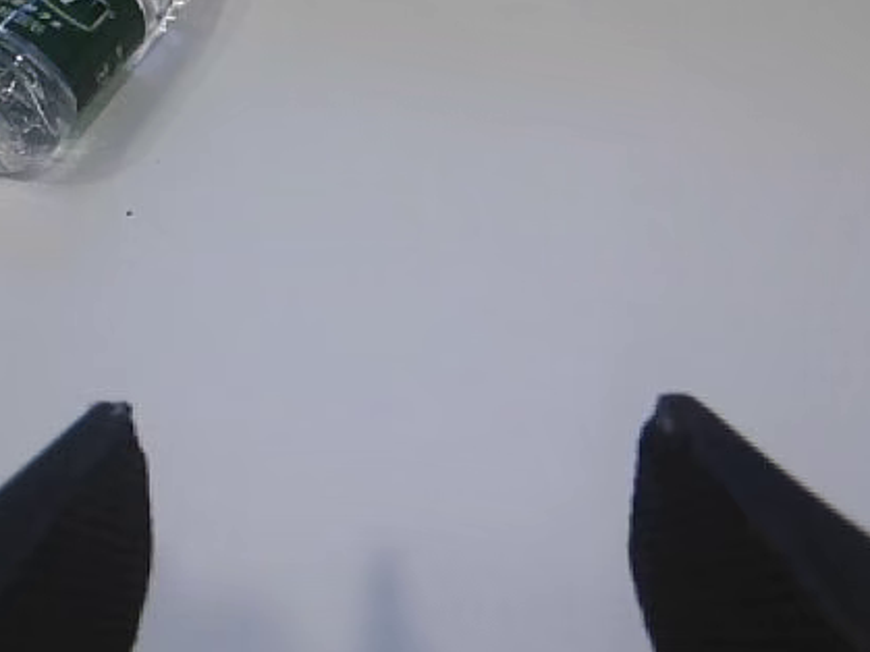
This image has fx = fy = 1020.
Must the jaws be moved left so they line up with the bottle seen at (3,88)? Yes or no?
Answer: yes
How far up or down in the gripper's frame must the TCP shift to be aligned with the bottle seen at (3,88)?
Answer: 43 mm down.
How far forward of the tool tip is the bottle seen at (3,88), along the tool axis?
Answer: Approximately 273 mm.
